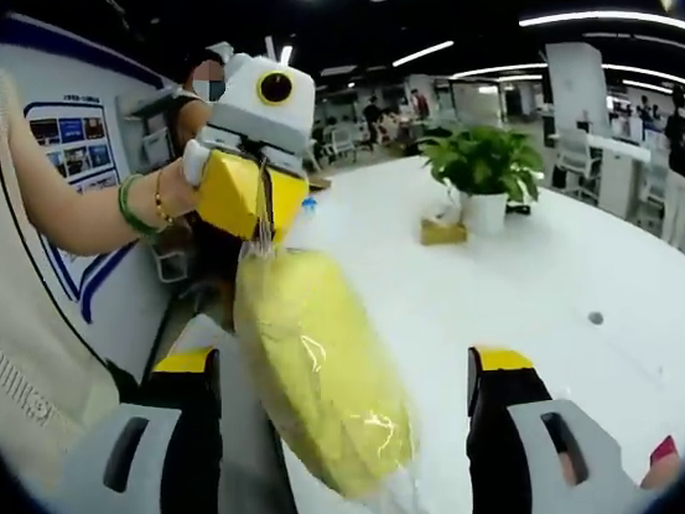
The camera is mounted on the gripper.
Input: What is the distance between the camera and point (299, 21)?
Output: 2.623 metres.
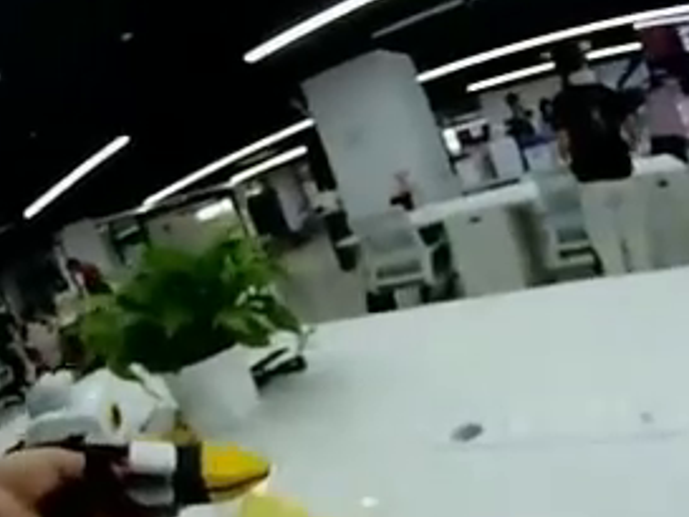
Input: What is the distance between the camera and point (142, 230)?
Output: 5.560 metres.
